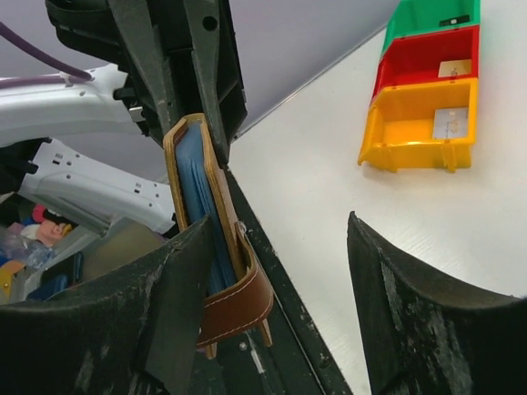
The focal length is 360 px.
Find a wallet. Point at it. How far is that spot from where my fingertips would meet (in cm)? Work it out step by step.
Where the fingertips would meet: pixel (279, 225), depth ≈ 14.9 cm
Wallet: pixel (239, 299), depth ≈ 14.6 cm
Forward = object depth - fingertip depth = 14.6 - 14.9 = -0.3 cm
Right of the fingertips ≈ -1.6 cm
Down from the fingertips ≈ 3.0 cm
Distance = √(forward² + right² + down²) = √((-0.3)² + (-1.6)² + 3.0²) = 3.4 cm
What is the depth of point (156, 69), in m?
0.190
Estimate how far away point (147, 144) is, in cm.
78.8
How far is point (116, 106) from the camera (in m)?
0.348
